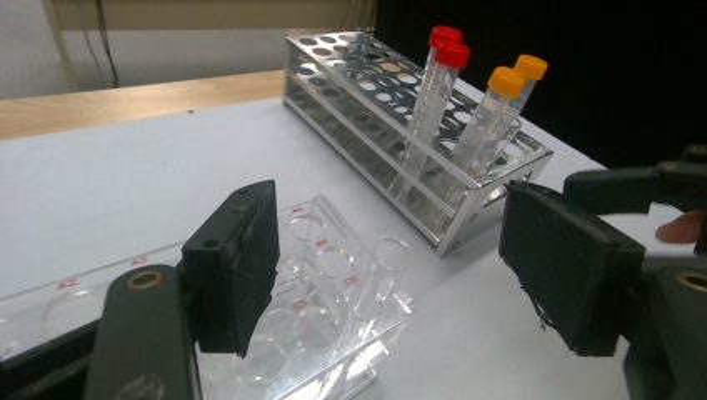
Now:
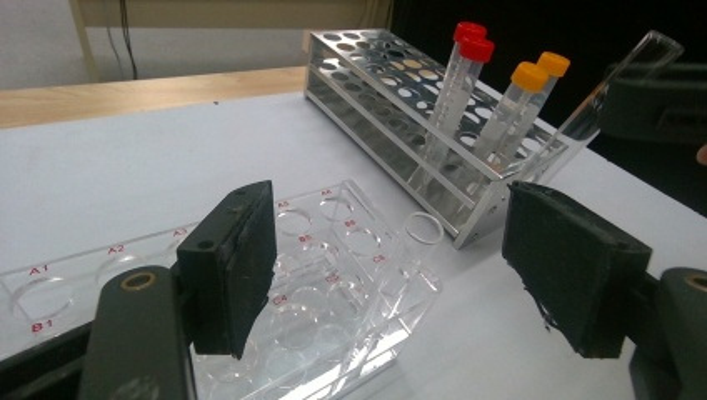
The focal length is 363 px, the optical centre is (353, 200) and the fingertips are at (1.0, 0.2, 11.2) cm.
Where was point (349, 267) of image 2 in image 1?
[320, 290]
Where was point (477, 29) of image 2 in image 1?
[453, 33]
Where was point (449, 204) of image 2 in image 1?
[430, 211]
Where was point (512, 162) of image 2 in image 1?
[492, 169]
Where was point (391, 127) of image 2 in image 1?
[369, 133]
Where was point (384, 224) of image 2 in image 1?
[356, 243]
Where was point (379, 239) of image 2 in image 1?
[351, 258]
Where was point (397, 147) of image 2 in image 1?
[376, 154]
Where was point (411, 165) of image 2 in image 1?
[391, 172]
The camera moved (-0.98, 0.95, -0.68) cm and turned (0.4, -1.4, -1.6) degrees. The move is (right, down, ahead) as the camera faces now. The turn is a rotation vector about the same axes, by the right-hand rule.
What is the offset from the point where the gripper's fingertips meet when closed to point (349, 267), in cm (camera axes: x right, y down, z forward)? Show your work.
Same point in image 1: (320, 290)
Lens distortion: small
Corrected for the turn = (320, 290) rotated by (-0.4, 1.4, 1.6) degrees = (326, 292)
Disparity in y = 292 - 267 = 25 px
Pixels from centre = 292 - 200 = 92 px
Depth = (focal length * move down - pixels from centre * move ahead) / disparity = (363 * 0.95 - 92 * (-0.68)) / 25 = (344.85 - (-62.56)) / 25 = 407.41 / 25 = 16.3 cm
Right of the camera = (x - centre x) * depth / focal length = (349 - 353) * 16.3 / 363 = -0.2 cm
Down from the camera = (y - centre y) * depth / focal length = (267 - 200) * 16.3 / 363 = 3.0 cm
From the fingertips = (right, down, depth) - fingertips = (-0.2, 3.0, 16.3) - (1.0, 0.2, 11.2) = (-1.2, 2.8, 5.1) cm
Between the fingers? no
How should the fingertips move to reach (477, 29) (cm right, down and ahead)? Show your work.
Same point in image 1: (453, 33)
Lens distortion: small, but there's too little parallax to triangulate reliably
Depth ~ 25.5 cm
Right of the camera = (x - centre x) * depth / focal length = (477 - 353) * 25.5 / 363 = 8.7 cm
Down from the camera = (y - centre y) * depth / focal length = (29 - 200) * 25.5 / 363 = -12.0 cm
From the fingertips = (right, down, depth) - fingertips = (8.7, -12.0, 25.5) - (1.0, 0.2, 11.2) = (7.7, -12.2, 14.3) cm
Between the fingers? no
